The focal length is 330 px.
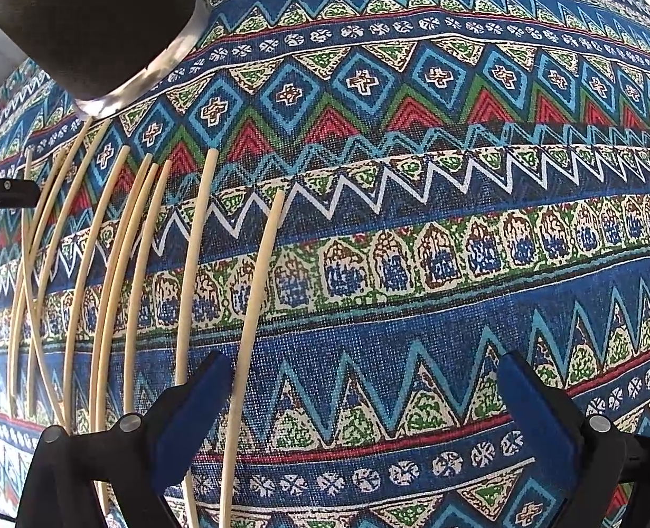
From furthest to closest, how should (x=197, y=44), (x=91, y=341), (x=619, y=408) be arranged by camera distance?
(x=197, y=44) > (x=91, y=341) > (x=619, y=408)

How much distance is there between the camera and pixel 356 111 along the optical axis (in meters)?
0.130

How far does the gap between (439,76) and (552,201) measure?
7.9 centimetres

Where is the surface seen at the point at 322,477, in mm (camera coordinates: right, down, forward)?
(-3, 82, 106)

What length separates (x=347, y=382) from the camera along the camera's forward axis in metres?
0.111

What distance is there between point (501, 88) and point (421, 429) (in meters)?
0.157

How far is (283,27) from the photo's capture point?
14.8 cm

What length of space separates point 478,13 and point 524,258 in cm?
15.3

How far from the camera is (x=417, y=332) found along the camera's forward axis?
0.112m

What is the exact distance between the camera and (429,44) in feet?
0.439

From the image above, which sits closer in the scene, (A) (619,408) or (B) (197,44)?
(A) (619,408)

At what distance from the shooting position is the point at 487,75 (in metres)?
0.126

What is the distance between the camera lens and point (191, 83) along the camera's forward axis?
146mm

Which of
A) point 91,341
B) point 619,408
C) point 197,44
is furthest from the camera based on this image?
point 197,44

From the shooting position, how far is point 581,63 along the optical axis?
12.3 centimetres

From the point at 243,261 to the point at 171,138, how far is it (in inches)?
3.06

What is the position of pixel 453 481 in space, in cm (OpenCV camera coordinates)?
(4.7, 8.5, 9.8)

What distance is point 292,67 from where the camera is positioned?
5.51 inches

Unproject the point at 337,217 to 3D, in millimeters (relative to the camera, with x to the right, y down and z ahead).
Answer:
(4, -18, 122)

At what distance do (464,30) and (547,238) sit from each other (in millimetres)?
125

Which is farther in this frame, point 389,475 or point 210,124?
point 210,124

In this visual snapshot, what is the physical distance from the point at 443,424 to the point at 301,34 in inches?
7.78
